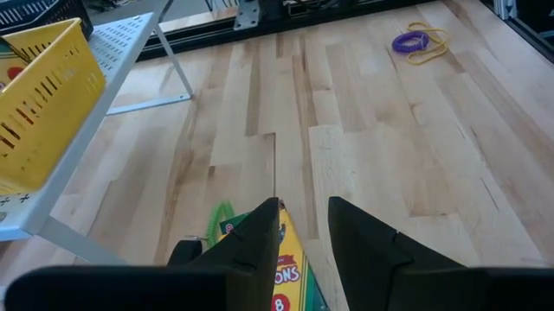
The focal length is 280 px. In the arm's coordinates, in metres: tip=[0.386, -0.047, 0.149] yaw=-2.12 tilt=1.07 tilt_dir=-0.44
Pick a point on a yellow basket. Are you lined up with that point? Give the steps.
Yellow basket: pixel (48, 98)
Going straight down, the gripper lands at: (331, 307)
Gap right in the image ≈ -0.179 m
Gap up in the image ≈ 0.107 m
Image right, in the arm's axes = (cos(yaw), sin(yaw)) = (cos(-2.12), sin(-2.12)) = (-0.522, -0.853)
Image up, in the arm's axes = (-sin(yaw), cos(yaw)) = (0.853, -0.522)
Move = gap right × image right + gap up × image up = -0.179 × (-0.522, -0.853) + 0.107 × (0.853, -0.522) = (0.185, 0.097) m
Target = tip + move = (0.386, -0.047) + (0.185, 0.097) = (0.571, 0.050) m
Distance to move = √(0.185² + 0.097²) = 0.209 m
Lined up (within 0.02 m)? 0.209 ≥ 0.02, so no
